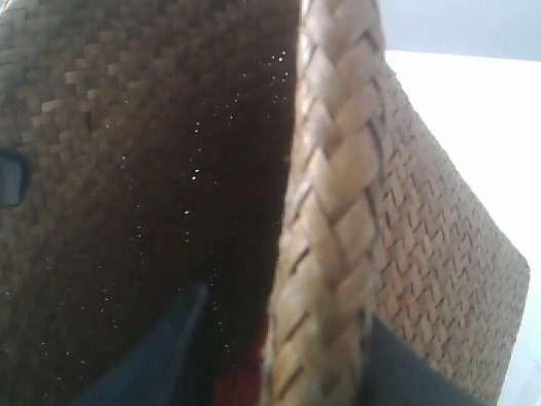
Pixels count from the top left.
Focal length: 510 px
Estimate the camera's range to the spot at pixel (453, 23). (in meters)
0.880

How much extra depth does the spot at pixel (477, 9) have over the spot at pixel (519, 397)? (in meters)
0.488

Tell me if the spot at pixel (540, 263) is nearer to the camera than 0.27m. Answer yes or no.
No.

